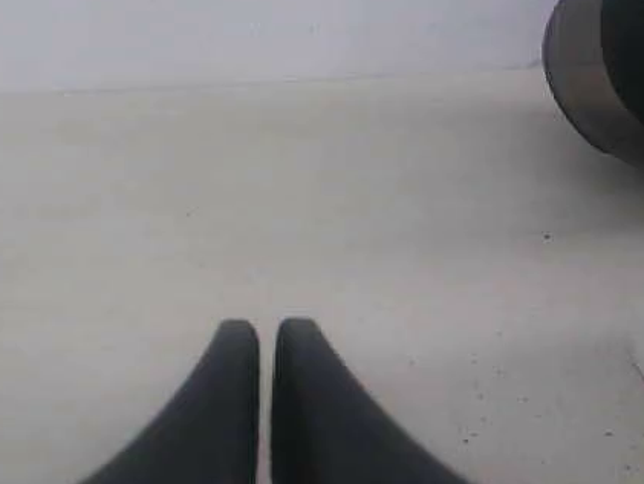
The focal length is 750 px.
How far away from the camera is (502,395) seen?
0.359 meters

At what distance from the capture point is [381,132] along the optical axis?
57.8cm

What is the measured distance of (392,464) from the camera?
0.076 metres

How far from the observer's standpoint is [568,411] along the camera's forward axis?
35.2cm

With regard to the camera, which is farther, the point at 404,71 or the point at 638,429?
the point at 404,71

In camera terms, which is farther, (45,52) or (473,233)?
(45,52)

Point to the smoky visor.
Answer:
(594, 69)

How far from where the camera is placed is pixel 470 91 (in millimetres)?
643

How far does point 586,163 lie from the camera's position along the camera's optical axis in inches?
21.28

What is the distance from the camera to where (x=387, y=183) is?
0.515m

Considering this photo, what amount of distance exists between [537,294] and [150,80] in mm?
385

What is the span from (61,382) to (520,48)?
49.7 cm

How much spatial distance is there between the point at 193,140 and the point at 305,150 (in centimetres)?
8.7

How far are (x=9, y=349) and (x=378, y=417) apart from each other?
1.093 feet

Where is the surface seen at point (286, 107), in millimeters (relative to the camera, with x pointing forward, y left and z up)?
(614, 29, 110)

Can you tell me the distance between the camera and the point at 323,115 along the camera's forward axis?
60.0 centimetres

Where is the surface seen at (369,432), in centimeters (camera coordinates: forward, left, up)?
(8.3, -0.5, -2.0)

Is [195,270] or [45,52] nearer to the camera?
[195,270]
